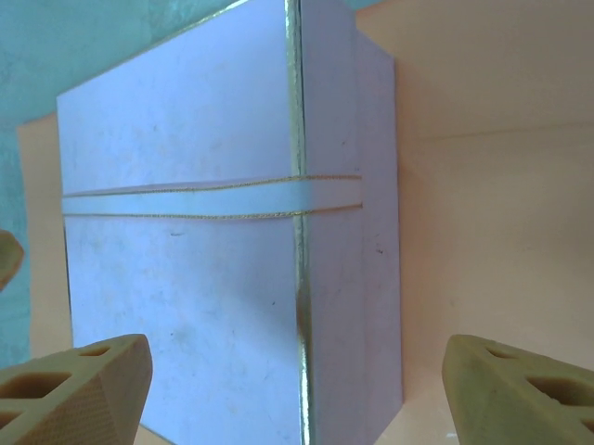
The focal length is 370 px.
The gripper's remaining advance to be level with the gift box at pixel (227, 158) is 3.5 centimeters.
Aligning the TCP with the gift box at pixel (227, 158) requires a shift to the left.
